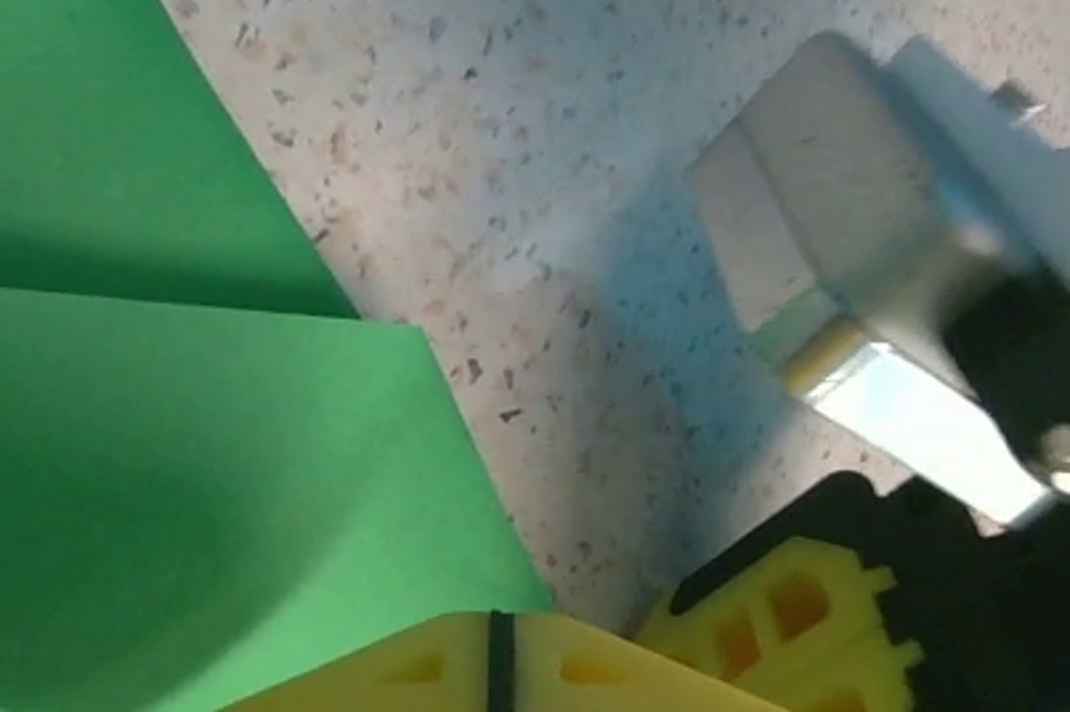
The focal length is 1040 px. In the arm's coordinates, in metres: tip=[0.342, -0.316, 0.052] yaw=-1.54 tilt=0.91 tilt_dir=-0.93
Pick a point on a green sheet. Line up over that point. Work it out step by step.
Green sheet: pixel (6, 506)
Spot straight below the gripper: (278, 589)
Offset right in the image ≈ -0.031 m
Offset up in the image ≈ 0.015 m
Image right, in the arm's axes = (cos(yaw), sin(yaw)) = (cos(-1.54), sin(-1.54)) = (0.031, -1.000)
Image up, in the arm's axes = (-sin(yaw), cos(yaw)) = (1.000, 0.031)
Move = offset right × image right + offset up × image up = -0.031 × (0.031, -1.000) + 0.015 × (1.000, 0.031) = (0.014, 0.031) m
Target = tip + move = (0.342, -0.316) + (0.014, 0.031) = (0.356, -0.285) m
Distance to move = √(0.014² + 0.031²) = 0.034 m
Lined up before the move (within 0.02 m)? 0.034 ≥ 0.02, so no
